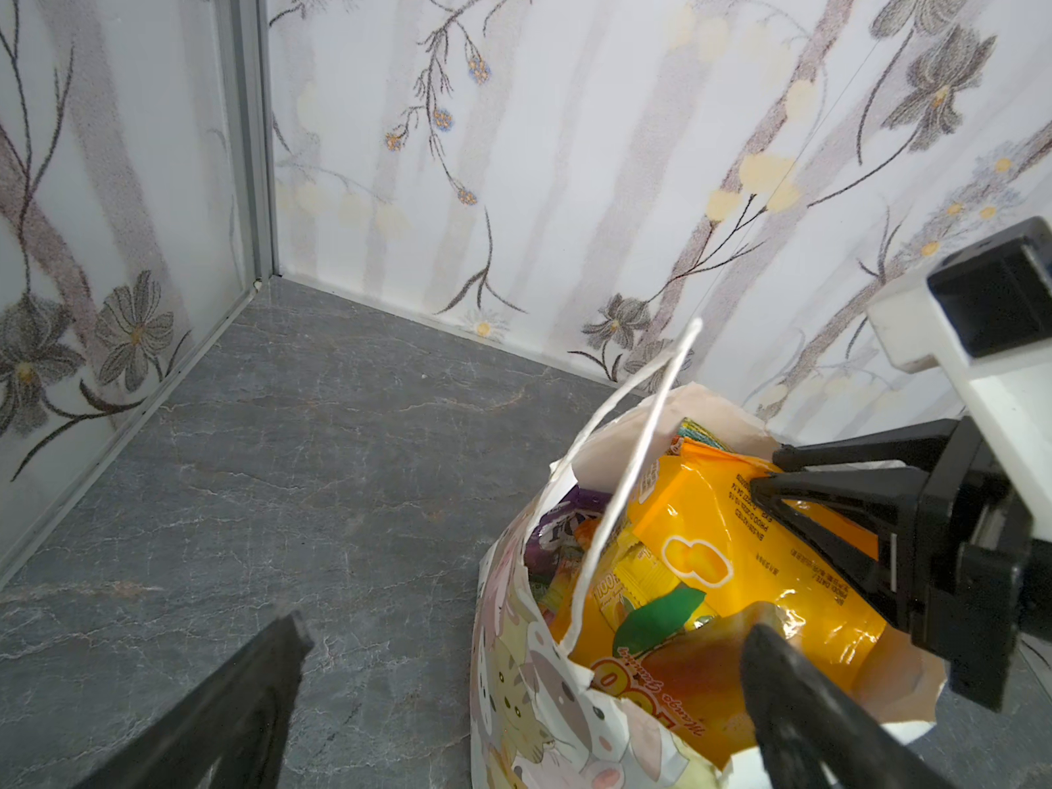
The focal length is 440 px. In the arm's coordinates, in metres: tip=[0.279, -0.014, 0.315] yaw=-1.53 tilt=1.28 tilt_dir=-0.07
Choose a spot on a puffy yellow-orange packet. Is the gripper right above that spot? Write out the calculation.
Puffy yellow-orange packet: pixel (708, 540)
Where the gripper would land: below the picture
Gap right in the picture ≈ 0.141 m
Gap up in the picture ≈ 0.086 m
Picture right, in the arm's axes = (cos(yaw), sin(yaw)) = (cos(-1.53), sin(-1.53)) = (0.041, -0.999)
Picture up, in the arm's axes = (-sin(yaw), cos(yaw)) = (0.999, 0.041)
Move = gap right × picture right + gap up × picture up = 0.141 × (0.041, -0.999) + 0.086 × (0.999, 0.041) = (0.092, -0.137) m
Goal = tip + move = (0.279, -0.014) + (0.092, -0.137) = (0.371, -0.151) m
Length of the move = √(0.092² + (-0.137)²) = 0.165 m
Lined up (within 0.02 m)? 0.165 ≥ 0.02, so no
